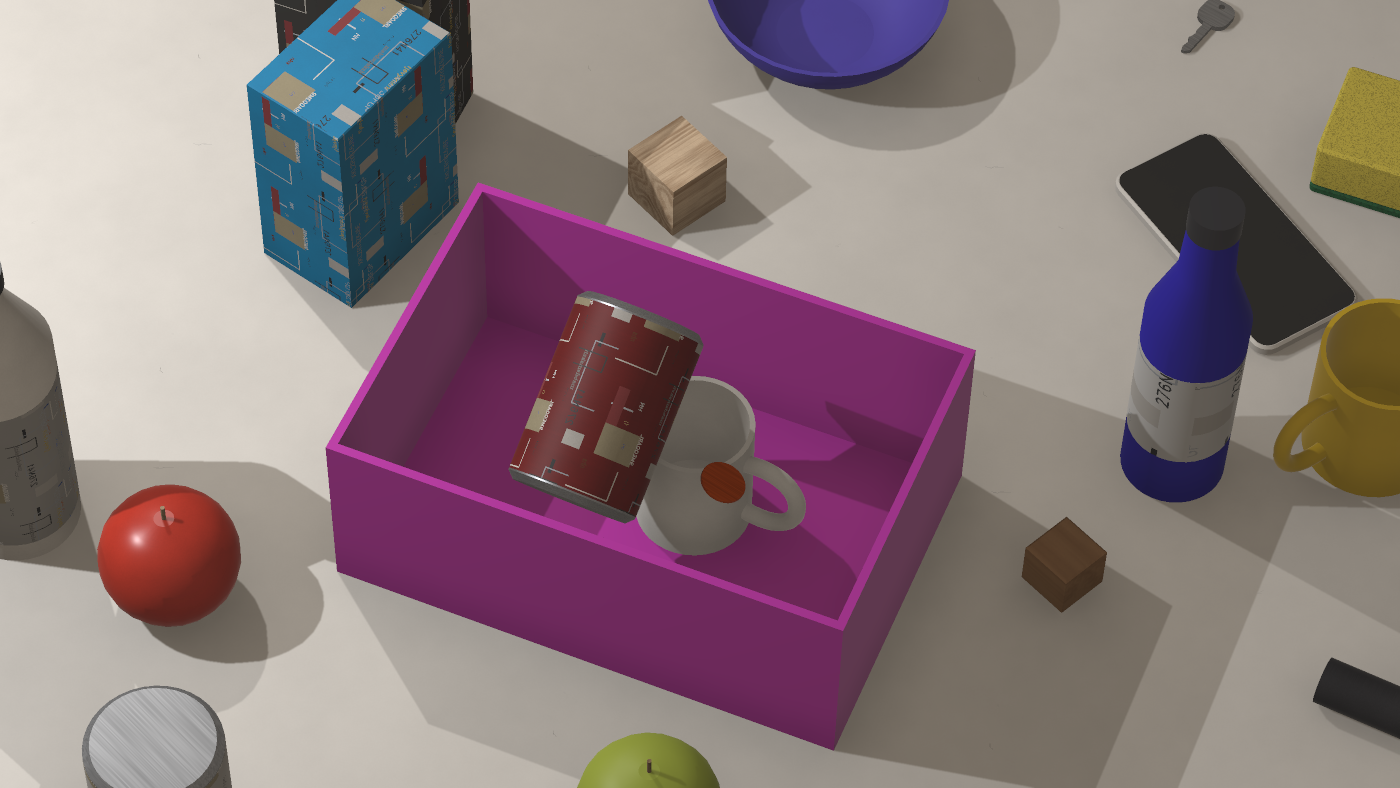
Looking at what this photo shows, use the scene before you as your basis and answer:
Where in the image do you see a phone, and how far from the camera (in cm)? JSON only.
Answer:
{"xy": [1268, 241], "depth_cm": 258.2}

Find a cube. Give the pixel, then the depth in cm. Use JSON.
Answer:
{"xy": [677, 175], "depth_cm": 256.2}

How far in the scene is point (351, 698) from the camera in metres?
2.393

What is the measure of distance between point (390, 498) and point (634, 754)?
20.0 cm

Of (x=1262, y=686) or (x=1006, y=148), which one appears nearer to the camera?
(x=1262, y=686)

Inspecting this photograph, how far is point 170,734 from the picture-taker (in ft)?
7.378

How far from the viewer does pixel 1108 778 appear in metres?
2.371

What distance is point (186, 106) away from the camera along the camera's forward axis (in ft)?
8.664

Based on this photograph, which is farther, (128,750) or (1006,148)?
(1006,148)

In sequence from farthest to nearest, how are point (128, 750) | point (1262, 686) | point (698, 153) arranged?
point (698, 153) → point (1262, 686) → point (128, 750)

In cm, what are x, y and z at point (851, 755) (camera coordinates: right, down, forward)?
(8.3, 19.8, 237.7)

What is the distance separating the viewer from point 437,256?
2.424m

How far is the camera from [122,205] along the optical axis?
2595 millimetres

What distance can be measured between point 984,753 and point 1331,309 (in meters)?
0.370

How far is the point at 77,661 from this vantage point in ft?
7.889

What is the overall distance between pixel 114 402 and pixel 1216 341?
636mm

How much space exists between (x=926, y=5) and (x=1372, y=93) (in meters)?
0.276

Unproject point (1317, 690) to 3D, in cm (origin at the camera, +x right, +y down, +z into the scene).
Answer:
(33.8, 16.2, 238.3)

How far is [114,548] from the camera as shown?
7.793ft
